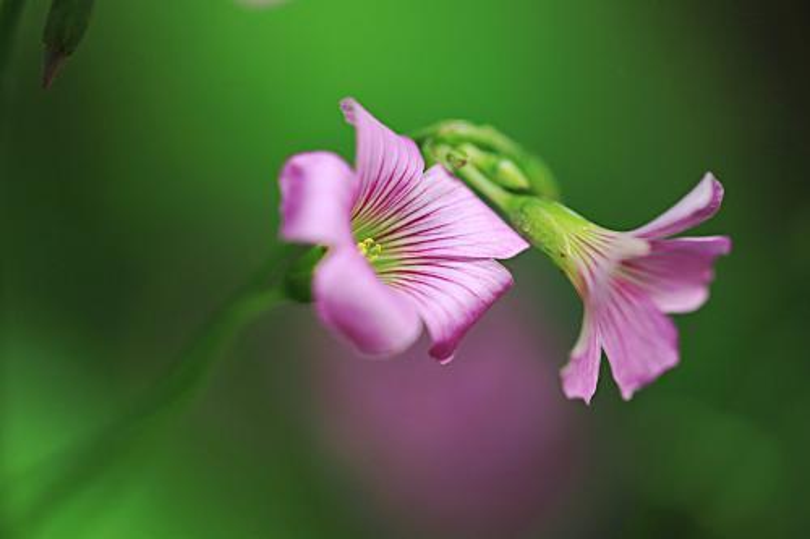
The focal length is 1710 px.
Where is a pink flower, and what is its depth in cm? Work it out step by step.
Location: (394, 241)
Opposite edges: (313, 154), (468, 326)
Apparent size = √((468 − 313)² + (326 − 154)²) = 232 px
True size ≈ 1.7 cm
Distance = focal length × true size ÷ apparent size = 1710 × 1.7 ÷ 232 = 12.5 cm
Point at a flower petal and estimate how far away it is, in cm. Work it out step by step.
Location: (446, 224)
Opposite edges: (391, 214), (527, 243)
Apparent size = √((527 − 391)² + (243 − 214)²) = 139 px
True size ≈ 1.1 cm
Distance = focal length × true size ÷ apparent size = 1710 × 1.1 ÷ 139 = 13.5 cm
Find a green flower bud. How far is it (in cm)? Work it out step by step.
Location: (488, 156)
Opposite edges: (423, 130), (556, 186)
Apparent size = √((556 − 423)² + (186 − 130)²) = 144 px
True size ≈ 1.2 cm
Distance = focal length × true size ÷ apparent size = 1710 × 1.2 ÷ 144 = 14.2 cm
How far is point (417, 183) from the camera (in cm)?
13.4
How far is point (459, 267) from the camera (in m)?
0.132
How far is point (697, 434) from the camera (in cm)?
20.0
